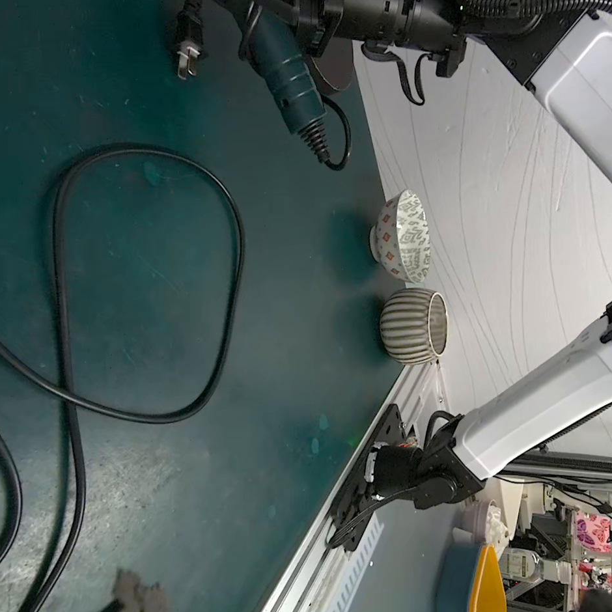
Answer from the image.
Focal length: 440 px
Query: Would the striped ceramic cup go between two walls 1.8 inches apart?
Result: No.
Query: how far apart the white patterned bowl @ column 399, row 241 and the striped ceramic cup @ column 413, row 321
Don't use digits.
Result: Four inches.
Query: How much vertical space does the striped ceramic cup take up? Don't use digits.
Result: Three inches.
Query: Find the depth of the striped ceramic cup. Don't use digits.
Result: Twenty-three inches.
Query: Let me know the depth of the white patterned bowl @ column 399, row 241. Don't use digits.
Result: Twenty-two inches.
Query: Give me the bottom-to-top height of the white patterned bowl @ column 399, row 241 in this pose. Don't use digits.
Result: Two inches.
